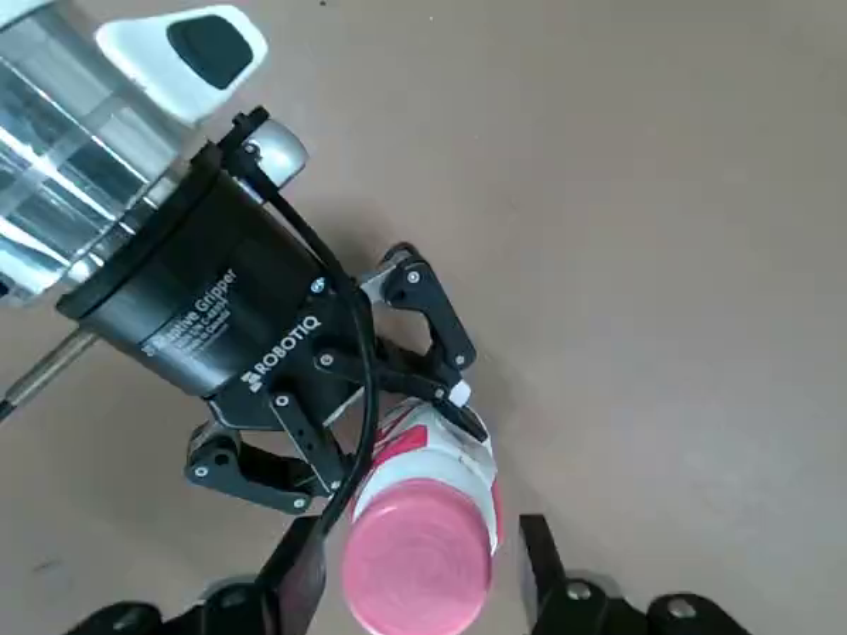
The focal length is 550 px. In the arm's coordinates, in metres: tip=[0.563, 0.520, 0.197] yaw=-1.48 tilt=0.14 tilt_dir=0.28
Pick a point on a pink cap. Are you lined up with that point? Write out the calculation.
Pink cap: pixel (416, 562)
Spot straight below the gripper: (424, 533)
Offset right in the image ~ -0.001 m
Offset up in the image ~ -0.005 m
Image right, in the arm's axes = (cos(yaw), sin(yaw)) = (cos(-1.48), sin(-1.48)) = (0.091, -0.996)
Image up, in the arm's axes = (-sin(yaw), cos(yaw)) = (0.996, 0.091)
Move = offset right * image right + offset up * image up = -0.001 * (0.091, -0.996) + (-0.005) * (0.996, 0.091) = (-0.005, 0.001) m
Goal = tip + move = (0.563, 0.520) + (-0.005, 0.001) = (0.558, 0.521) m
Distance to move = sqrt((-0.005)**2 + 0.001**2) = 0.005 m
Lined up (within 0.02 m)? 0.005 < 0.02, so yes
